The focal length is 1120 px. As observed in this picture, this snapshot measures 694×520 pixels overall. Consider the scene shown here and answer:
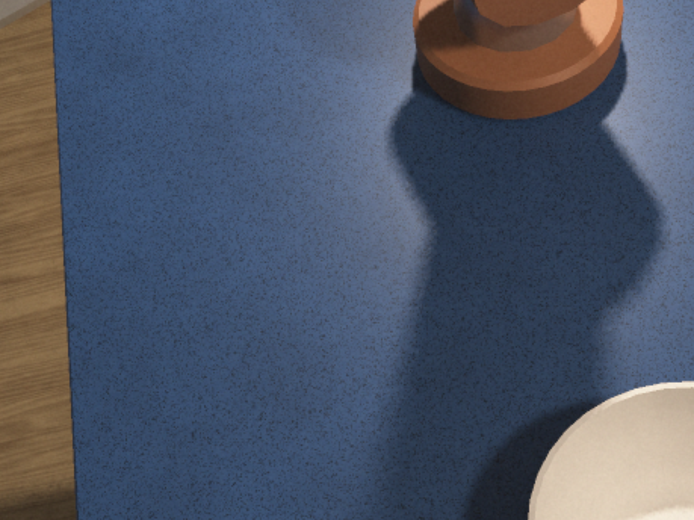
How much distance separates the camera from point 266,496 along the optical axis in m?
0.600

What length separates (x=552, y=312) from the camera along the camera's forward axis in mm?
632

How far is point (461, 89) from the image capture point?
0.691 meters

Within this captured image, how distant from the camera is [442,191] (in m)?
0.684

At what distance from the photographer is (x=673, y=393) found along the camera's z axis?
0.555 m

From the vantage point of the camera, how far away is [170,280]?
2.231ft

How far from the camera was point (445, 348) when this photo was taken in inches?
24.81

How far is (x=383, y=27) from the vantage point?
0.759 m

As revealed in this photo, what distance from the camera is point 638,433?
1.854 ft
